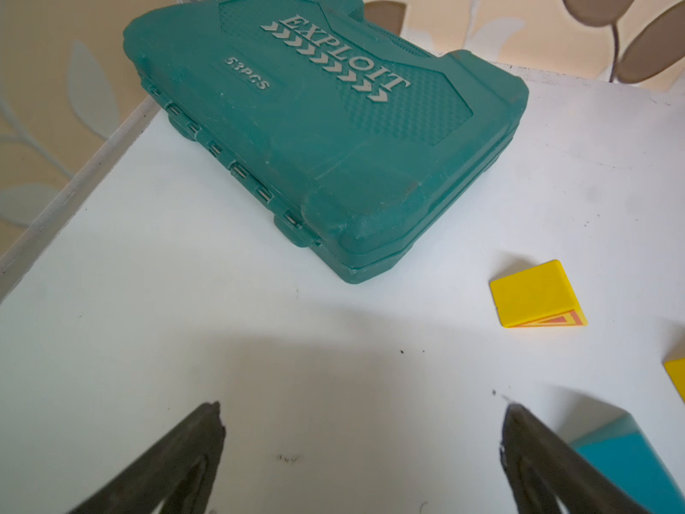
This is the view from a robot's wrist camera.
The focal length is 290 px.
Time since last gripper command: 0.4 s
**please estimate depth for point (665, 483)
Use inches. Answer in JSON.**
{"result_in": 4}

**Find out if the teal wedge near (619, 454) is farther than 2 inches from the camera
Answer in JSON.**
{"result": true}

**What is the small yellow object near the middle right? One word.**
Block

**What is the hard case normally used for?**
It is normally used for storing and carrying a set of tools.

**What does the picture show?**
A green plastic case, yellow blocks and a blue block sit on a white surface, with two dark gripper fingers at the bottom edge and patterned wallpaper behind.

**i need the depth for point (214, 76)
Use inches. Answer in JSON.**
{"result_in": 7}

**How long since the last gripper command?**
The last gripper command was 0.4 s ago.

